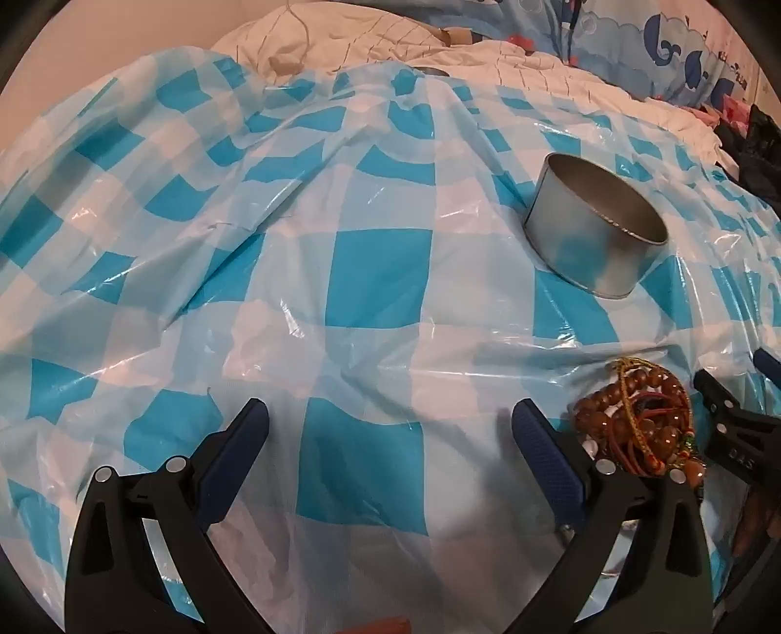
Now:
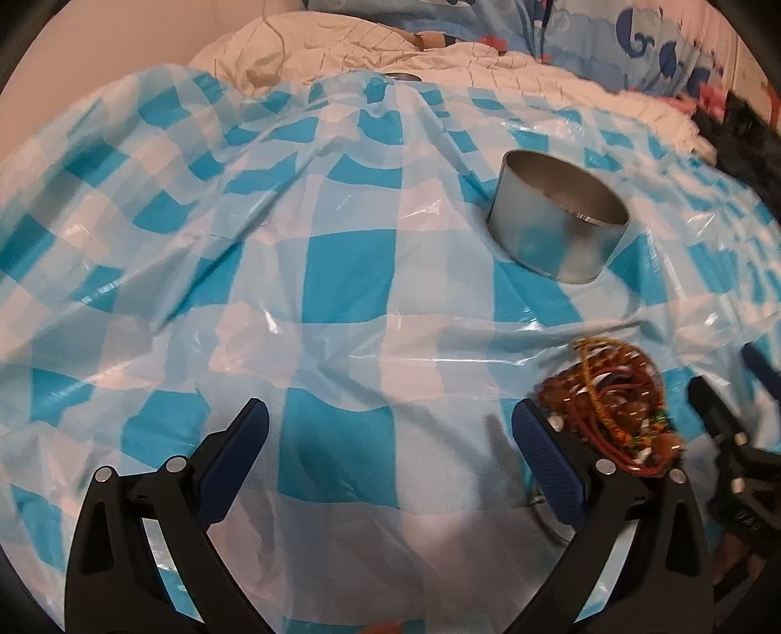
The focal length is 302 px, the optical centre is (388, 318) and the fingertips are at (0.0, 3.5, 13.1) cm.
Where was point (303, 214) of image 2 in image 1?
[330, 207]
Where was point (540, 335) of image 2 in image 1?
[577, 353]
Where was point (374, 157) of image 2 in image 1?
[405, 150]
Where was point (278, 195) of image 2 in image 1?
[303, 184]
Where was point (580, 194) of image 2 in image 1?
[619, 205]
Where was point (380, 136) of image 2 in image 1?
[410, 129]
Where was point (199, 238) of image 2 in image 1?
[216, 227]
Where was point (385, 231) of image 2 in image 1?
[420, 231]
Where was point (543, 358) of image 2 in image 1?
[577, 376]
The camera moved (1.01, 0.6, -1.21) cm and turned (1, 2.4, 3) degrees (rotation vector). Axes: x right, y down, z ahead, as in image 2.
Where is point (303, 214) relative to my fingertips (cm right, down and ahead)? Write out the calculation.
Match in image 1: (330, 207)
Lens distortion: small
Corrected for the turn = (330, 207) rotated by (-1, -2.4, -3) degrees = (312, 215)
Disparity in x = 312 - 303 = 9 px, too small to triangulate
Depth by eye: about 18.8 cm
Right of the camera: about -5.7 cm
Down from the camera: about -7.0 cm
Offset = (right, down, depth) - fingertips = (-5.7, -7.0, 18.8) - (0.0, 3.5, 13.1) = (-5.7, -10.5, 5.7) cm
Between the fingers? no
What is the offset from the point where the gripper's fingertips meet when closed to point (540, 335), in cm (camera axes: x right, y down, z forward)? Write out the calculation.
Match in image 1: (577, 353)
Lens distortion: too large to triangulate
Depth by eye: about 14.6 cm
Right of the camera: about 8.1 cm
Down from the camera: about 0.9 cm
Offset = (right, down, depth) - fingertips = (8.1, 0.9, 14.6) - (0.0, 3.5, 13.1) = (8.1, -2.6, 1.5) cm
Between the fingers? no
